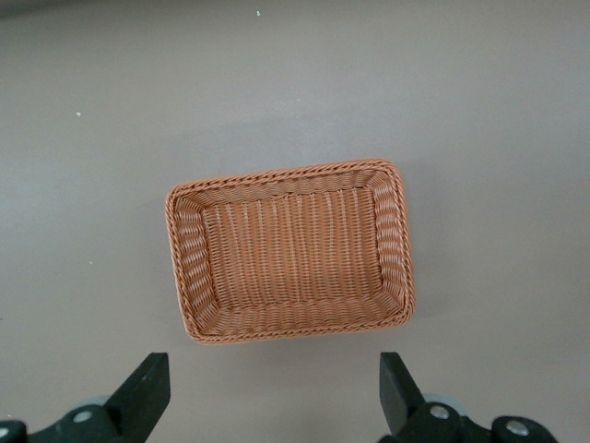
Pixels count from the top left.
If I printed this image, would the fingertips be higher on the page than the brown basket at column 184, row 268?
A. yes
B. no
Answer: B.
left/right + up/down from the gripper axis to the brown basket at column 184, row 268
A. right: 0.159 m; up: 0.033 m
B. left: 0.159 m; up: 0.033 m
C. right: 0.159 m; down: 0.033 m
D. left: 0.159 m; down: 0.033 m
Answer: D.
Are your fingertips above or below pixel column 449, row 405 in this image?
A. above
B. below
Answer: A.
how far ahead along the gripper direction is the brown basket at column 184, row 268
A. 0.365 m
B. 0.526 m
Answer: A.
